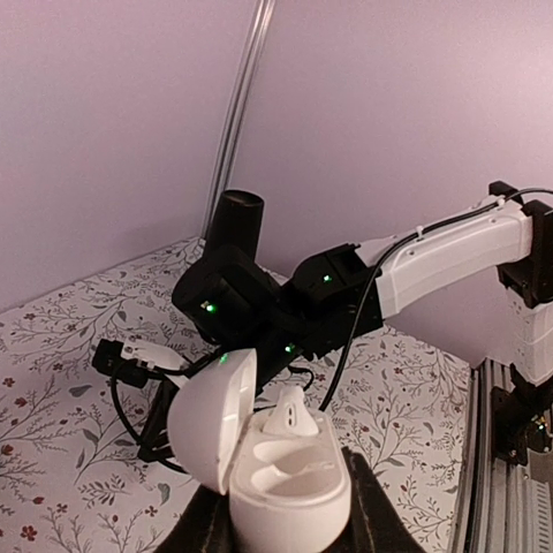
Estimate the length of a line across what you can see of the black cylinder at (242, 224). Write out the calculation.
Physical size ~ 7.7 cm
Edges: (212, 219), (260, 227)
Apparent size = sqrt((260 - 212)**2 + (227 - 219)**2) = 49 px
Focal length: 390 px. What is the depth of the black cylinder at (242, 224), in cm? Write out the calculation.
Depth = focal length * physical size / apparent size = 390 * 7.7 / 49 = 61.3 cm
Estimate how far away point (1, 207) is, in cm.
45.0
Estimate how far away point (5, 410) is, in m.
0.366
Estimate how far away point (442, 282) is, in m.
0.349
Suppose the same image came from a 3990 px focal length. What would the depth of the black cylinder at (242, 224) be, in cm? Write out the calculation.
Depth = focal length * physical size / apparent size = 3990 * 7.7 / 49 = 627.0 cm
